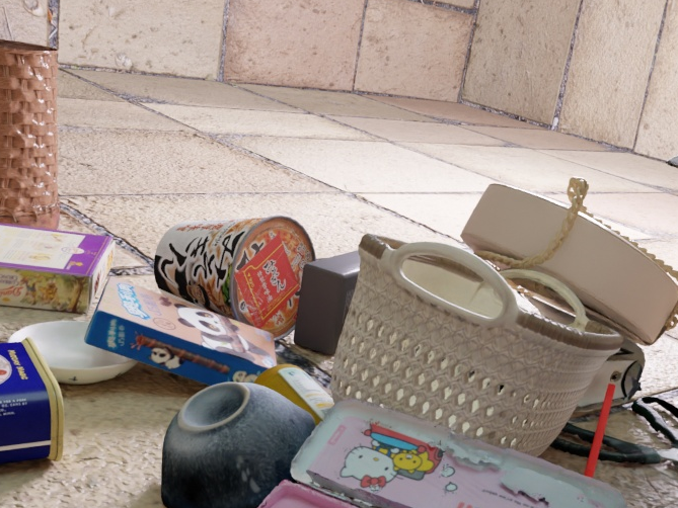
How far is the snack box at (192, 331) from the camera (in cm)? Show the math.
Endpoints: (97, 304), (274, 365)
Actual size ≈ 15.8 cm
Apparent size = √((274 - 97)² + (365 - 304)²) = 187 px
Focal length ≈ 930 px
Distance = focal length × actual size / apparent size = 930 × 15.8 / 187 = 78.6 cm
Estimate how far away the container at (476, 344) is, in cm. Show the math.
Endpoints: (358, 273), (620, 348)
Actual size ≈ 20.6 cm
Apparent size = √((620 - 358)² + (348 - 273)²) = 273 px
Distance = focal length × actual size / apparent size = 930 × 20.6 / 273 = 70.2 cm
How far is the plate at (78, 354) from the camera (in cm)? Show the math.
Endpoints: (8, 340), (136, 361)
Actual size ≈ 10.7 cm
Apparent size = √((136 - 8)² + (361 - 340)²) = 130 px
Distance = focal length × actual size / apparent size = 930 × 10.7 / 130 = 76.5 cm
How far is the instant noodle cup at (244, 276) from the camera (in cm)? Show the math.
Endpoints: (153, 258), (314, 258)
Actual size ≈ 15.9 cm
Apparent size = 314 - 153 = 161 px
Distance = focal length × actual size / apparent size = 930 × 15.9 / 161 = 91.8 cm
